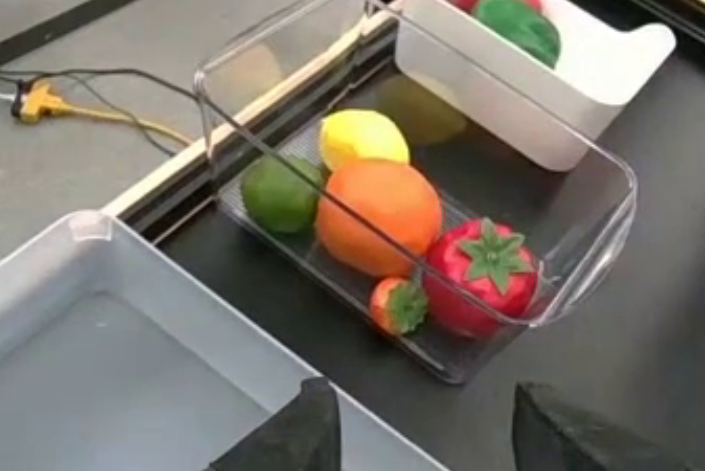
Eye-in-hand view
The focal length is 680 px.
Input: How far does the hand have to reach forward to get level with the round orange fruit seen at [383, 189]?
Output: 30.0 cm.
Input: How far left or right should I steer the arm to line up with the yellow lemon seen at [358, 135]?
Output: 1.8 cm to the left.
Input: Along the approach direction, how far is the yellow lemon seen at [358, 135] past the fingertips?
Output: 36.6 cm.
